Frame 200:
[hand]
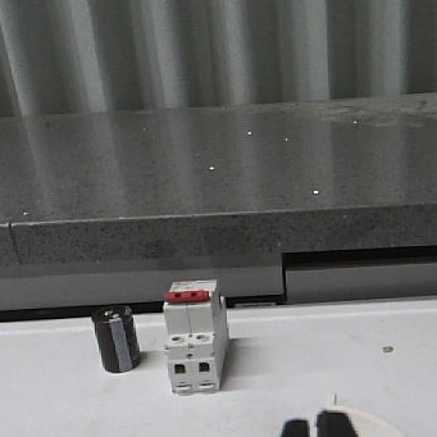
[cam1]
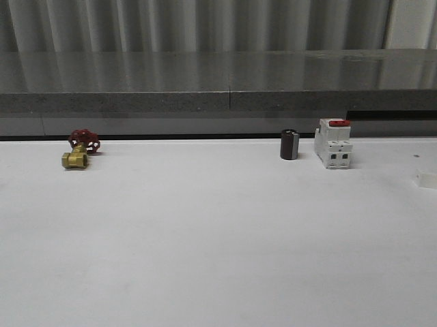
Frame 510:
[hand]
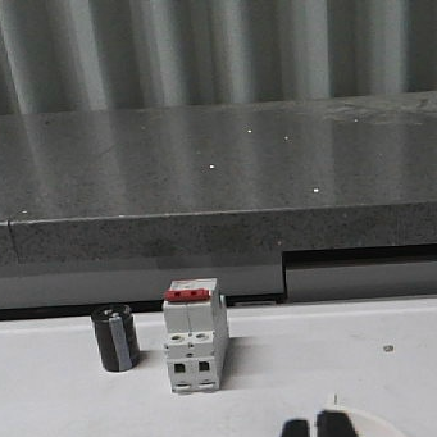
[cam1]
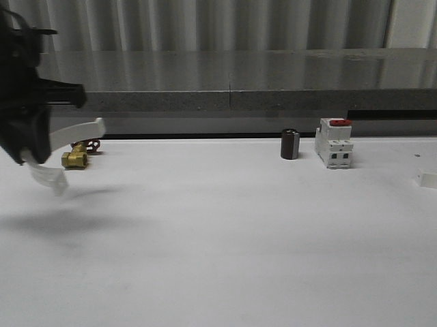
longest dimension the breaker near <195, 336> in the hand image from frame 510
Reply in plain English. I'd put the breaker near <195, 336> in the hand image from frame 510 at 81 millimetres.
